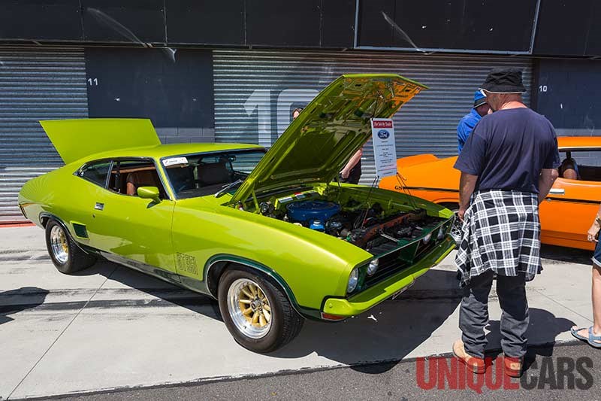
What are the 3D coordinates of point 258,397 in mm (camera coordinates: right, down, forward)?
(-267, 1258, 2674)

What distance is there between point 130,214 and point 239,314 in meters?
1.35

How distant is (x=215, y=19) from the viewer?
738cm

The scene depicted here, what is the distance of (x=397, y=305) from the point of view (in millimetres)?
3961

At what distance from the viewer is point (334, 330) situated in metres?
3.49

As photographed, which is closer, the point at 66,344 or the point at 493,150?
the point at 493,150

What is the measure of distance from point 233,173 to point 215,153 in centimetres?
27

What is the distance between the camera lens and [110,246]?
3973 millimetres

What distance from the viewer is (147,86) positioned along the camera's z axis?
791 cm

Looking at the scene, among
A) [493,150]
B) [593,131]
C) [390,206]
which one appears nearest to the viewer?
[493,150]

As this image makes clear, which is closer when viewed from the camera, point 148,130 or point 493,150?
point 493,150

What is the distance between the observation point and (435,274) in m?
4.80

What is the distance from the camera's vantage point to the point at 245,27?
7.48 m

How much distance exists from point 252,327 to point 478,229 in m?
1.78

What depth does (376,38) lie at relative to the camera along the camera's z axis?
7.85m

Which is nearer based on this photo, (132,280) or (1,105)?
(132,280)

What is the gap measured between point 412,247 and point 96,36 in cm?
667

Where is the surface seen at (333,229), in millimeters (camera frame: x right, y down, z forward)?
(277, 236, 3465)

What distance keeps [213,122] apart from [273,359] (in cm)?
598

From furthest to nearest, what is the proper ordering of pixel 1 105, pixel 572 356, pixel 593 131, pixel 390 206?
1. pixel 593 131
2. pixel 1 105
3. pixel 390 206
4. pixel 572 356

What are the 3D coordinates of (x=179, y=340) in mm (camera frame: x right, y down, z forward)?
(-975, 1129, 3381)

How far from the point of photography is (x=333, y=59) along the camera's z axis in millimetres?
8344

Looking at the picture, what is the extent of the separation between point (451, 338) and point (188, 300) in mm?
2462
